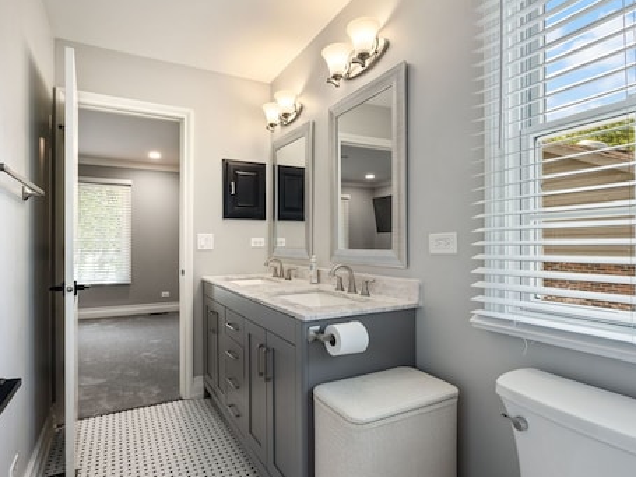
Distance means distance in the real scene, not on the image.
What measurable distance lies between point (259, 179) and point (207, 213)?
0.51m

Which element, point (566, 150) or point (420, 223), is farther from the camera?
point (420, 223)

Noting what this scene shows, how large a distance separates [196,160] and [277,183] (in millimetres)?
651

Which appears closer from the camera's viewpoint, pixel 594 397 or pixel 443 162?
pixel 594 397

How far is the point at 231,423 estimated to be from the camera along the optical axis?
205cm

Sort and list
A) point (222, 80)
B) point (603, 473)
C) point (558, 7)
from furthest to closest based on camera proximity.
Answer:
point (222, 80) > point (558, 7) > point (603, 473)

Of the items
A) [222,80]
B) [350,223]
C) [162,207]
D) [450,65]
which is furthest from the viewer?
[162,207]

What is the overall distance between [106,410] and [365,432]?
2.06m

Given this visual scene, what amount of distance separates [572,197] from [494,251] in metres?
0.28

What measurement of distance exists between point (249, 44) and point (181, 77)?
616 millimetres

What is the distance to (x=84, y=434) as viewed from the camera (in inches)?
78.8

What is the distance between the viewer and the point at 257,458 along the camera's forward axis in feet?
5.51

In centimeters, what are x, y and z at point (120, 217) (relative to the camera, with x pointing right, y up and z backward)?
(-309, 33, -529)

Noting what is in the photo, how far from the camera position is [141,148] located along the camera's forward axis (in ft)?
15.4

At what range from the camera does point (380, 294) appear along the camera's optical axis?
1806 mm

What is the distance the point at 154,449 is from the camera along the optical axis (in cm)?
190

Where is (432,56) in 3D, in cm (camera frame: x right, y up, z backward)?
(48, 78, -161)

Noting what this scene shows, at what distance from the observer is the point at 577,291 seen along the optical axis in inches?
45.5

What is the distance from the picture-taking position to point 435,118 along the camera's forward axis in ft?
5.23

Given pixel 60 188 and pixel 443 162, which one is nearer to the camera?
pixel 443 162

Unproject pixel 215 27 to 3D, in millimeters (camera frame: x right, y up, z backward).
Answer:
(-664, 1348, -2255)

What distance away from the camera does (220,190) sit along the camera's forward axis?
9.07ft

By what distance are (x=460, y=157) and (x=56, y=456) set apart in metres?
2.57
